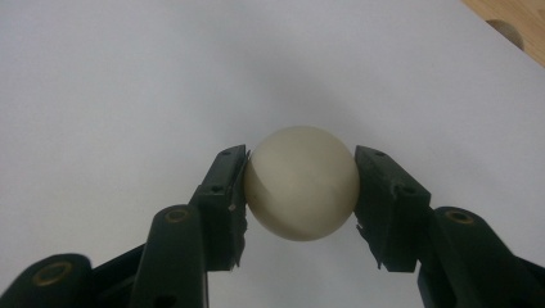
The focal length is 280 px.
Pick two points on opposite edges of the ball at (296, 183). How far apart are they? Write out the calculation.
Physical size ≈ 3.7 cm
Endpoints: (244, 183), (359, 183)
Apparent size = 359 - 244 = 115 px
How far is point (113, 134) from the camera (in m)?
0.20
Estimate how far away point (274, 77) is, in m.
0.22
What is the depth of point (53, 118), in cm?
20.4
